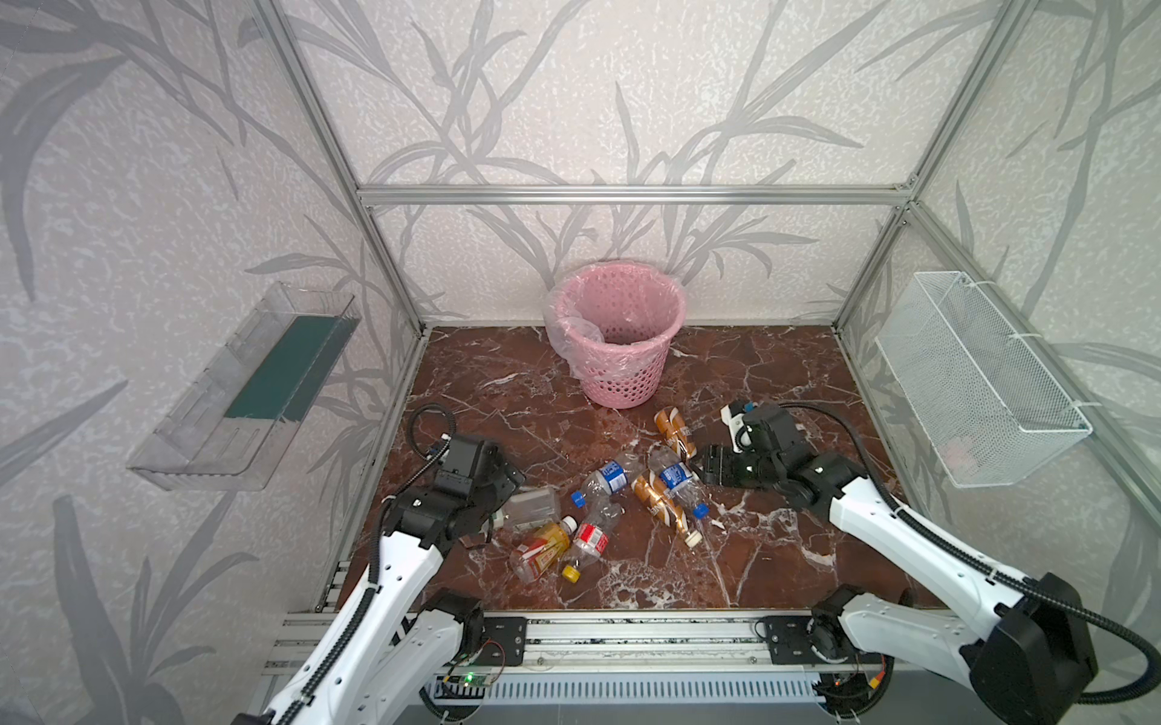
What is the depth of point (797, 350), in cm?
119.0
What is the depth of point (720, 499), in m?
0.920
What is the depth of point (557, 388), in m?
1.104
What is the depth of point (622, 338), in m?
1.162
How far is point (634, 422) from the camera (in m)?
1.036
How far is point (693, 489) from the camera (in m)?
0.924
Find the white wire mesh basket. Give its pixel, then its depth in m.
(968, 407), 0.817 m
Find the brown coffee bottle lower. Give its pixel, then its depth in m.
(646, 486), 0.873 m
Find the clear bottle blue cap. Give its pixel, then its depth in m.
(611, 478), 0.890 m
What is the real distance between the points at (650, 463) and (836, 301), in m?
0.721
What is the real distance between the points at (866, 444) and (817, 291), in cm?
43.5
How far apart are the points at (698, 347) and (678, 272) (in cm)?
20.5
